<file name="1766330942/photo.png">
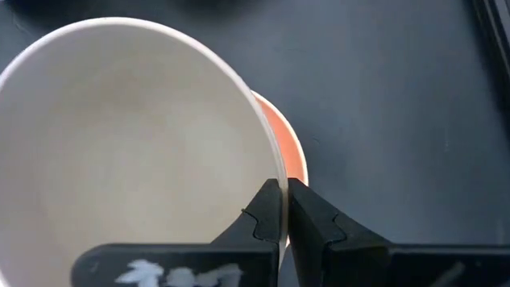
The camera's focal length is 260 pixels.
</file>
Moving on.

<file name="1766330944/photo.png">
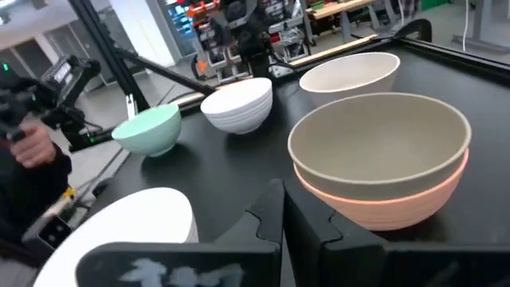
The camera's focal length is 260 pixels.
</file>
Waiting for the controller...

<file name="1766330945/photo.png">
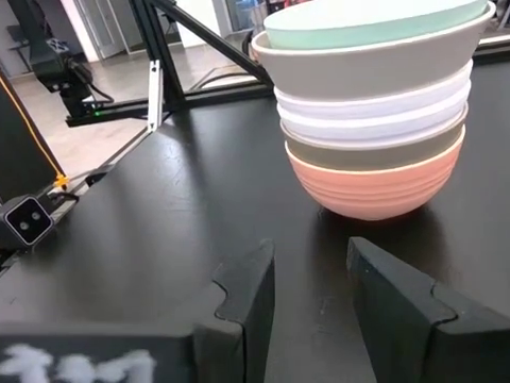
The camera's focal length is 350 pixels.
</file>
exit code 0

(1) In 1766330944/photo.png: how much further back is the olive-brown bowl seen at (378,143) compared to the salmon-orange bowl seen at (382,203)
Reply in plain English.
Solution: The olive-brown bowl seen at (378,143) is farther from the camera than the salmon-orange bowl seen at (382,203) by 10.4 centimeters.
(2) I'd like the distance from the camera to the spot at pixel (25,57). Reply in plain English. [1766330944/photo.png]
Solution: From the lens, the spot at pixel (25,57) is about 454.5 centimeters away.
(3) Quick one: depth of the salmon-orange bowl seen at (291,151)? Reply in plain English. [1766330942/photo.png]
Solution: The range from the camera to the salmon-orange bowl seen at (291,151) is 18.4 centimeters.
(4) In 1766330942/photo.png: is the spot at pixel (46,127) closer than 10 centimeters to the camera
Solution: Nope
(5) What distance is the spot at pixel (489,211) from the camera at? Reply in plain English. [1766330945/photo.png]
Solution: The spot at pixel (489,211) appears at a camera distance of 28.4 centimeters.
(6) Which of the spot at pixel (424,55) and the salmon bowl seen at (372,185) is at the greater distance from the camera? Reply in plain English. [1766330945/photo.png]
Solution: Of the spot at pixel (424,55) and the salmon bowl seen at (372,185), the camera is farther from the salmon bowl seen at (372,185).
